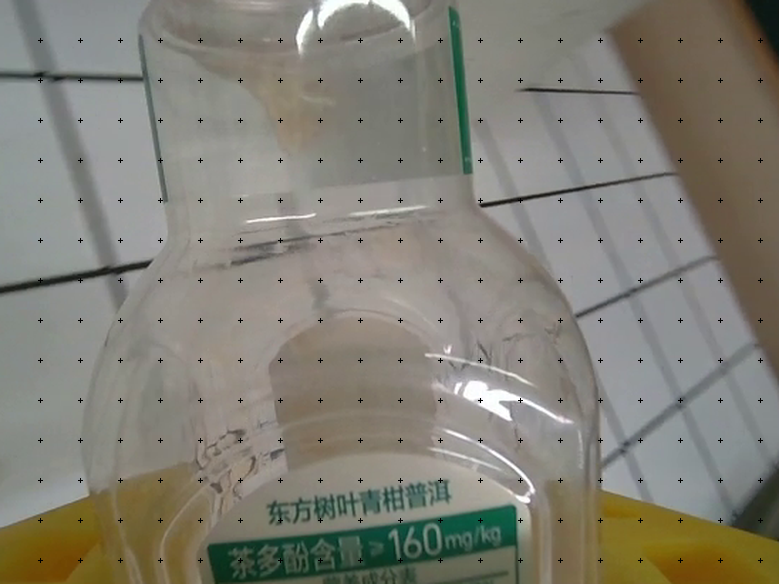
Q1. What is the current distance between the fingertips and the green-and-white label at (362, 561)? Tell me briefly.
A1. Estimated at 41 mm.

